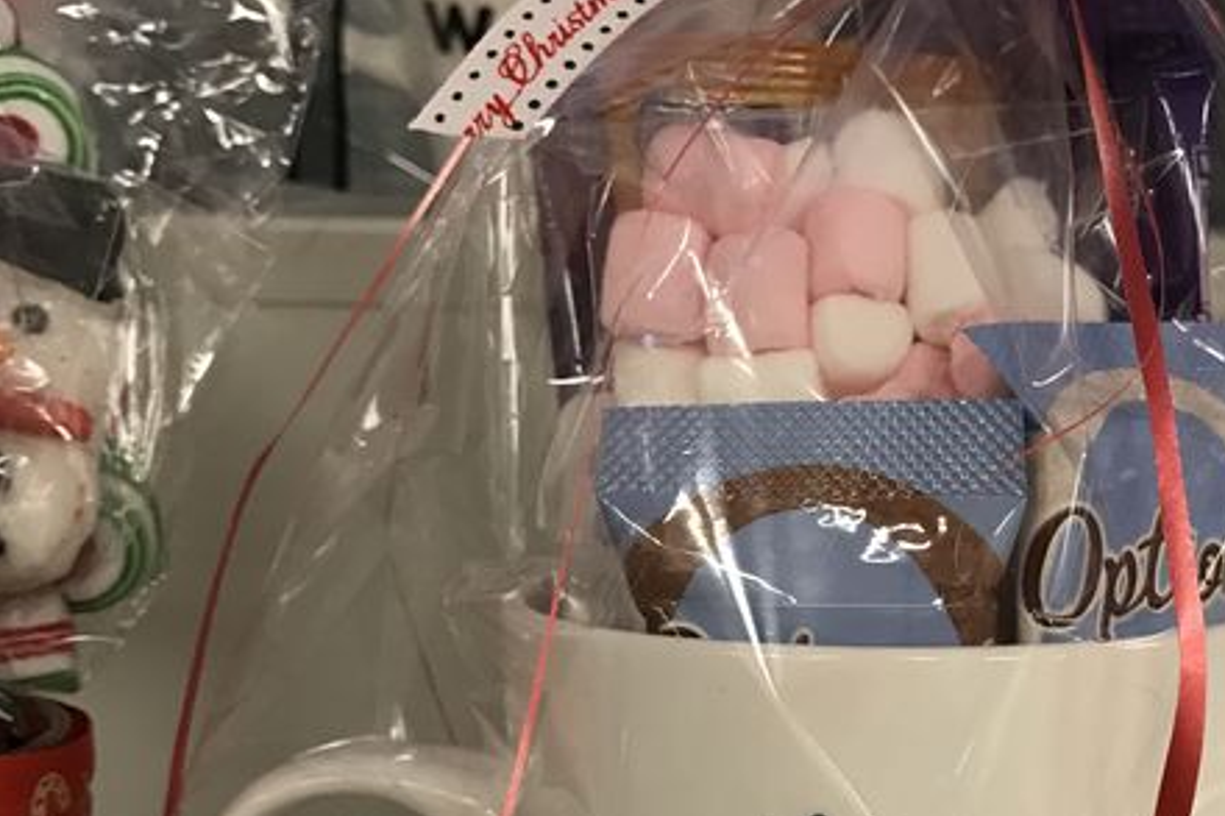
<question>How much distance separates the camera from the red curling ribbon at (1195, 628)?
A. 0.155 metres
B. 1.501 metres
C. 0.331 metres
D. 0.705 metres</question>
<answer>C</answer>
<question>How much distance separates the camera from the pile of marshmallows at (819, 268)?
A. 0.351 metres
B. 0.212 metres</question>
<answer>A</answer>
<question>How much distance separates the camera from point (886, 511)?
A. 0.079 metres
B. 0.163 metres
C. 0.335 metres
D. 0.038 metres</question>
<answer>C</answer>
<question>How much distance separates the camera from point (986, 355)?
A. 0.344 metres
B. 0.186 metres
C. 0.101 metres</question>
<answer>A</answer>
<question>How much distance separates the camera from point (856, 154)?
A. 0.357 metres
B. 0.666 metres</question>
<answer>A</answer>
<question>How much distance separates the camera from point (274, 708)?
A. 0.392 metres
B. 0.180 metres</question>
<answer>A</answer>
